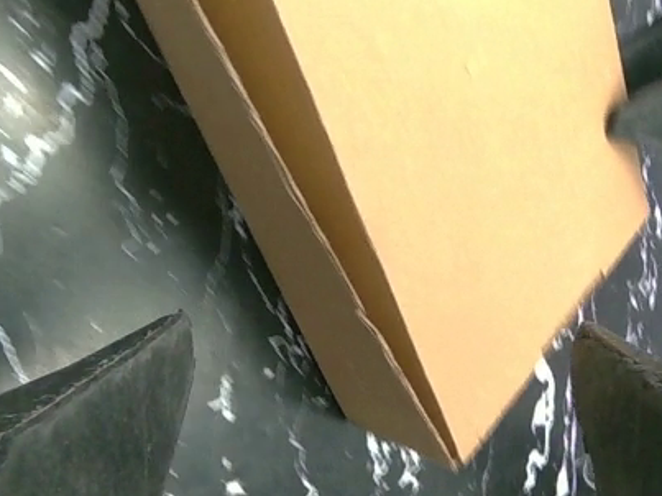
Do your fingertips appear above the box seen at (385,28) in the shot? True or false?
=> false
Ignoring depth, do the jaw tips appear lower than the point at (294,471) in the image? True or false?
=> false
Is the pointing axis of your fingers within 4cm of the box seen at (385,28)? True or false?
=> true
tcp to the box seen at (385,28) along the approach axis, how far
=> 9cm
